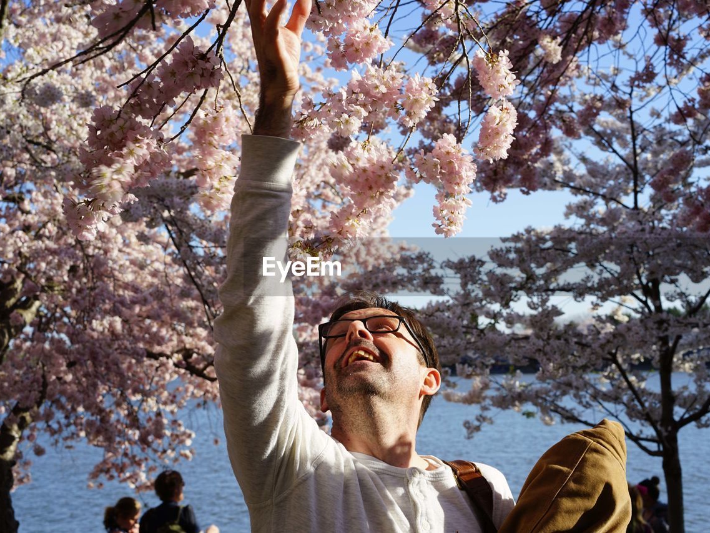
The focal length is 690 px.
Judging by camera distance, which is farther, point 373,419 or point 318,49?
point 318,49

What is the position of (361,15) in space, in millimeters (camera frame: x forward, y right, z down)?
(1910, 19, -691)

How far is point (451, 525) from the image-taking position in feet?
4.95

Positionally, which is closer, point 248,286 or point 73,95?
point 248,286

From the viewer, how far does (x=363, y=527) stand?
53.4 inches

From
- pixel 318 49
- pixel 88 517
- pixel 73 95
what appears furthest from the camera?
pixel 88 517

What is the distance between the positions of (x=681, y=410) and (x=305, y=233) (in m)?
20.2

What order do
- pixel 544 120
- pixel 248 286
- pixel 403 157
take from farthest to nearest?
pixel 544 120
pixel 403 157
pixel 248 286

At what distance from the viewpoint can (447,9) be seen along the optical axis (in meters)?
2.23

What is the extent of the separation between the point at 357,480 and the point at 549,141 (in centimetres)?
450

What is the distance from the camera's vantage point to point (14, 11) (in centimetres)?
674

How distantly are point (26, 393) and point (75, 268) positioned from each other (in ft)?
4.70

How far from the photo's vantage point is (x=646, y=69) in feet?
18.8

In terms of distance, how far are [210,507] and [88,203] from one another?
662 inches

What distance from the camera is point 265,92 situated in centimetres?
130

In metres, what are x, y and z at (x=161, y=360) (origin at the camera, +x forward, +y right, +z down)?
(7.57, -2.10, 1.02)

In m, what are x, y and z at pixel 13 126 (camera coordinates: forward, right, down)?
(5.90, -2.89, -1.18)

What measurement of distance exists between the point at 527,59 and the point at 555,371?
4.06 m

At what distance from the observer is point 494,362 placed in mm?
8402

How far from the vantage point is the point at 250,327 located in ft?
4.00

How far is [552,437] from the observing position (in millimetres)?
33386

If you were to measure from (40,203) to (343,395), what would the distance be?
6976mm

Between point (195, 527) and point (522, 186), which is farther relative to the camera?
point (522, 186)
